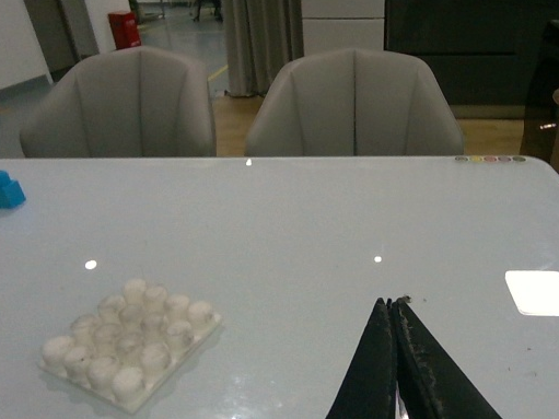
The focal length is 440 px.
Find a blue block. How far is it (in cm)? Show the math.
Location: (6, 194)
Endpoints: (6, 172), (6, 207)
Apparent size = 207 − 172 = 35 px
Actual size ≈ 5.8 cm
Distance from the camera = focal length × actual size ÷ apparent size = 440 × 5.8 ÷ 35 = 72.9 cm
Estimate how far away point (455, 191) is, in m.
0.76
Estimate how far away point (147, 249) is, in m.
0.62
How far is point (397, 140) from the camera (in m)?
1.00
